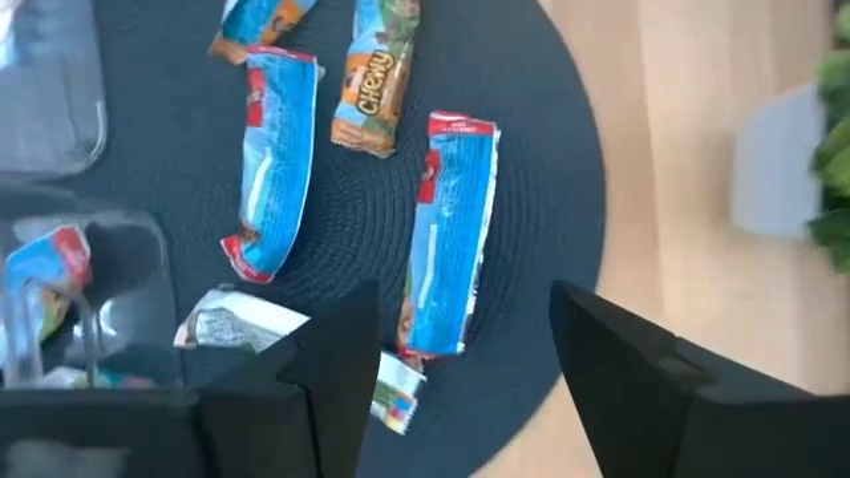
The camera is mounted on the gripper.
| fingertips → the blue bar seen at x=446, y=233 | 4.4 inches. |
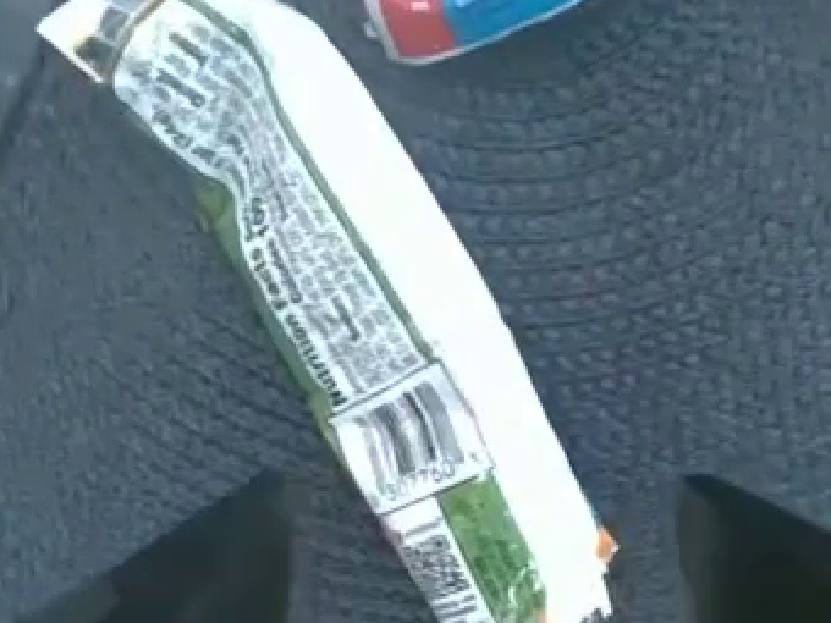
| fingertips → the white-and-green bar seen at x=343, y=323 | 1.7 inches. |
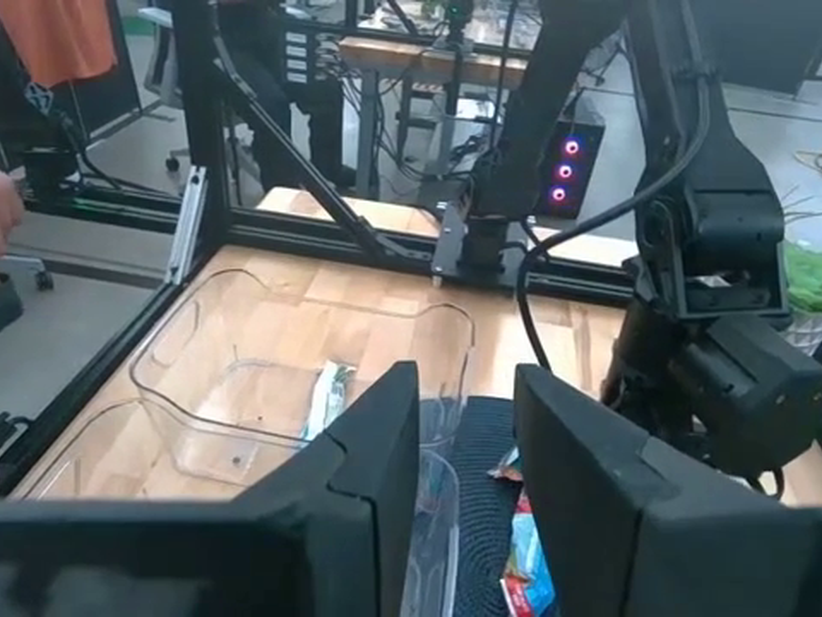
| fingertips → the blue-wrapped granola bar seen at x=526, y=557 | 14.1 inches. |
